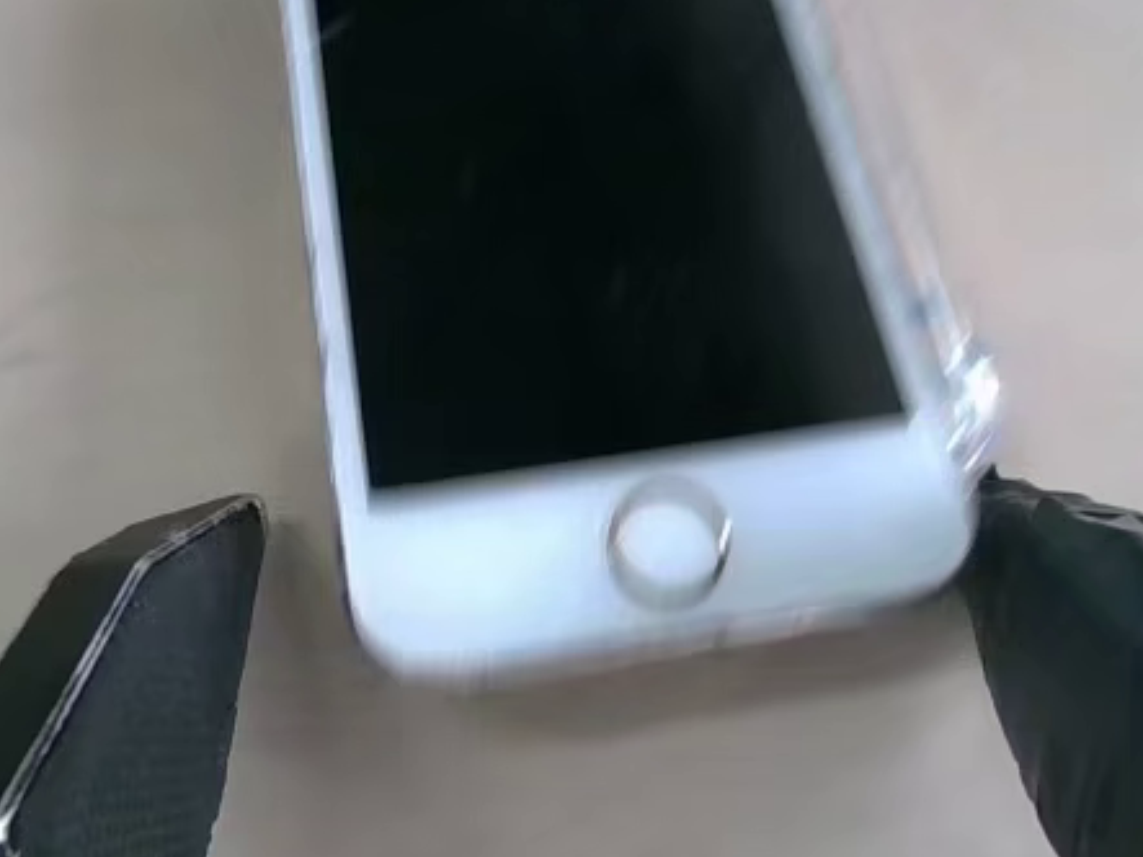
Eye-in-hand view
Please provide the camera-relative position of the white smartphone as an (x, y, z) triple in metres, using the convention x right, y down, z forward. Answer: 0.012, -0.003, 0.095
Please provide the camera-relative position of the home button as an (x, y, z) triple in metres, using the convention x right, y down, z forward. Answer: 0.014, 0.008, 0.091
